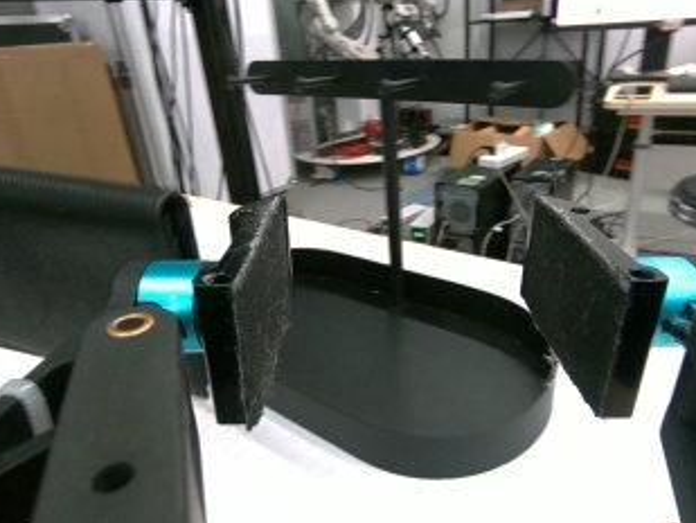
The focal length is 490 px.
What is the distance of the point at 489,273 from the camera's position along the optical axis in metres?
0.475

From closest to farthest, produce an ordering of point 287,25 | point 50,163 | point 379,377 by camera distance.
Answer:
point 379,377 < point 50,163 < point 287,25

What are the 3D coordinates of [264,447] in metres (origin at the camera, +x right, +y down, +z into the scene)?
(-0.048, 0.107, 0.284)

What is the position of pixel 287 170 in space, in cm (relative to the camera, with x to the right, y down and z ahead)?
(-32.7, -49.7, 268.7)

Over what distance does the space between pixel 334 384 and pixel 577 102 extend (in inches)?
117.83

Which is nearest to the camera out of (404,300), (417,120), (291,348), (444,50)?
(291,348)

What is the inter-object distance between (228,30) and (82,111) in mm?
888

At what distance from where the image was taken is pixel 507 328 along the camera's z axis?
13.61 inches

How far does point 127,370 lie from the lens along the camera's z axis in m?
0.062

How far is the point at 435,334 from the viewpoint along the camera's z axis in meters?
0.364

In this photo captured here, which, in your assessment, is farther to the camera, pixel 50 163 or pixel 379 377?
pixel 50 163

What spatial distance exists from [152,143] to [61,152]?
319mm

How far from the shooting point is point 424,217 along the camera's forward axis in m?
1.933

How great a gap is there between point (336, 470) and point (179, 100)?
4.099 ft

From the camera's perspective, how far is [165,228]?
17.9cm

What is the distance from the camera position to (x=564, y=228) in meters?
0.097

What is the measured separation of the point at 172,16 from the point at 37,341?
133.5 centimetres

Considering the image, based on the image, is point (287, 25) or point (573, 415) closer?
point (573, 415)

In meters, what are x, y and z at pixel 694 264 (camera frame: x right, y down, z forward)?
(0.061, 0.001, 0.082)

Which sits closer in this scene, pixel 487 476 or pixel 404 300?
pixel 487 476

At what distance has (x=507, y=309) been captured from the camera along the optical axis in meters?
0.342

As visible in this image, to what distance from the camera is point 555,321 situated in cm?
10.0

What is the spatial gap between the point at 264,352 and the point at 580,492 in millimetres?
215
